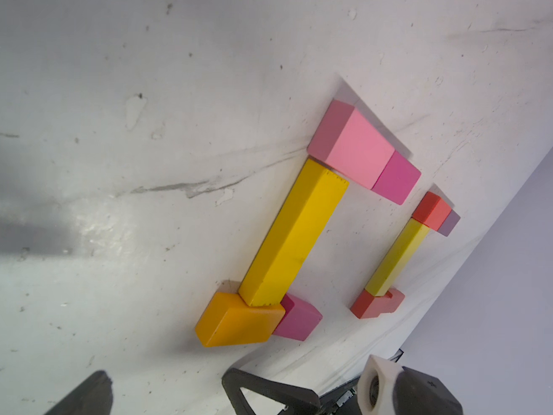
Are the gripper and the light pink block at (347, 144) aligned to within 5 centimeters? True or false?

False

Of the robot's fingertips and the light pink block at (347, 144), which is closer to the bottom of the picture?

The robot's fingertips

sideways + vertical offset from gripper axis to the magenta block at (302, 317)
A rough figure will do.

4 centimeters right / 8 centimeters down

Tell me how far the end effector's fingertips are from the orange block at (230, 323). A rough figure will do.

About 8 centimeters

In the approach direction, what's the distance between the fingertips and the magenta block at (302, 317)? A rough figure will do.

About 11 centimeters

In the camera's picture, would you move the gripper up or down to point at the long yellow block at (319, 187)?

Up

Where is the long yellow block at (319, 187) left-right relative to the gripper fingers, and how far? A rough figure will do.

4 centimeters right

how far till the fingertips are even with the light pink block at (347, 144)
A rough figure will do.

About 9 centimeters

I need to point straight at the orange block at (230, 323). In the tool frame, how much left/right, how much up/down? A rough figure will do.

2 centimeters left / 4 centimeters down

